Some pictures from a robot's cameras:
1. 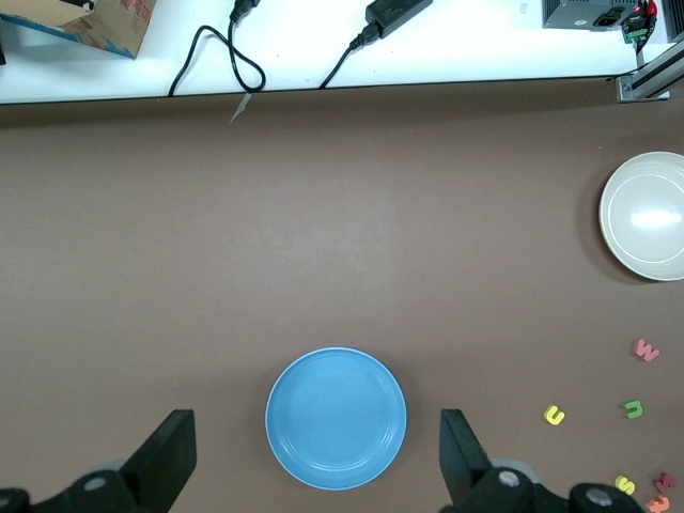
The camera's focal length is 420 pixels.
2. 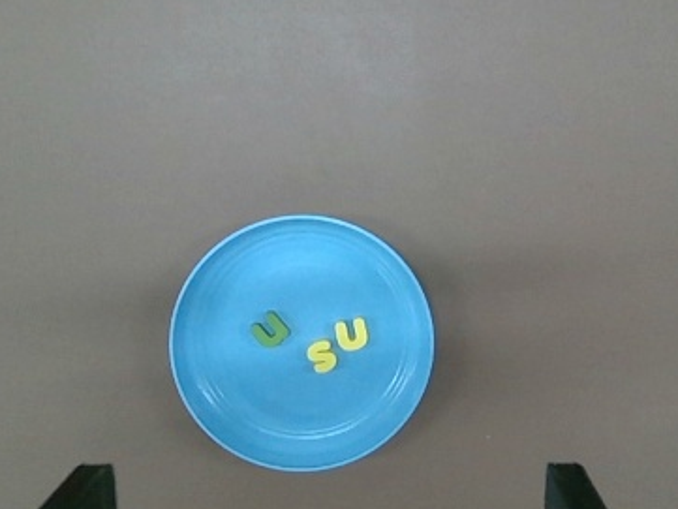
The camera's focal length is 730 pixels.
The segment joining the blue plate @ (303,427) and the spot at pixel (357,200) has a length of 18 cm.
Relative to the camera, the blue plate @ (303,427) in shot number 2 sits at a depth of 59 cm.
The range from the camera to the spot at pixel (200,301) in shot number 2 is 56 cm.
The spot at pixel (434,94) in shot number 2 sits 55 cm from the camera.
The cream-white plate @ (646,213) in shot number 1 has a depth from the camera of 64 cm.
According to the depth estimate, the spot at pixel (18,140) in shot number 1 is 61 cm from the camera.
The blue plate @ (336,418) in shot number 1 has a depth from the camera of 60 cm.
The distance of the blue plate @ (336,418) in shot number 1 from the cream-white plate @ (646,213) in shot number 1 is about 57 cm.
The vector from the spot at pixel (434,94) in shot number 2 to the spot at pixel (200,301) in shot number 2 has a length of 24 cm.
